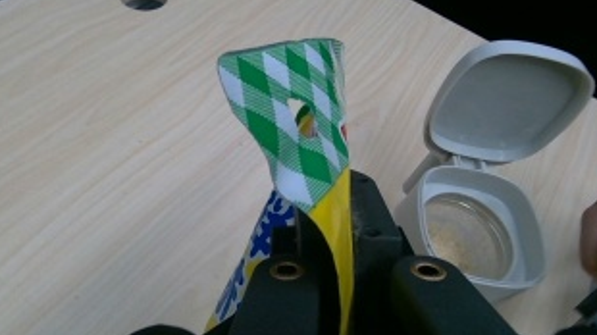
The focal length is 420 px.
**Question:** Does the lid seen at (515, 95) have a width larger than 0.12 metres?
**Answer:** no

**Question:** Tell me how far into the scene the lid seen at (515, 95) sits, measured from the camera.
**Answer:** 9.0 inches

